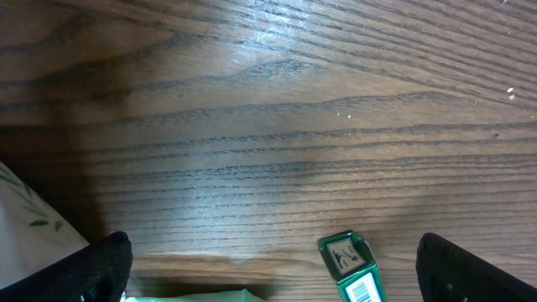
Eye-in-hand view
**Question:** can u tell if the black barcode is left or right of gripper
Reply in plain English.
**Answer:** From the hand's current position, the black barcode is to the right.

**Question:** Which way should the end effector shift to line up with the small green box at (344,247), left or right? Reply in plain English.
**Answer:** In the photo, the small green box is found to the right of the gripper.

**Question:** In the wrist cam, what up/down offset separates the end effector's pointing axis from the black barcode? Reply in plain English.
**Answer:** Measured in the wrist cam image, the black barcode's vertical distance from the end effector's aim line is 0.073 m down.

**Question:** Moving forward 0.12 m along where it's aimed, does the hand stay short of the small green box? (yes/no)
**Answer:** No

**Question:** Let me know the depth of the black barcode. Reply in plain English.
**Answer:** The black barcode sits 0.161 m from the camera.

